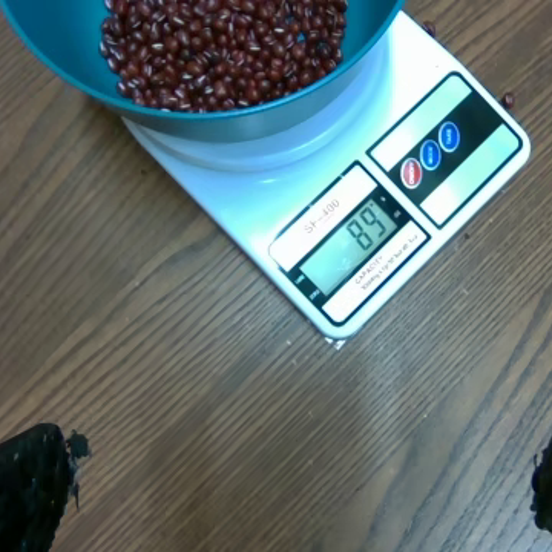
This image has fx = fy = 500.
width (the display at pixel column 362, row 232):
21 millimeters
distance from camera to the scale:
255 millimeters
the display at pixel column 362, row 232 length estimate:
51 millimeters
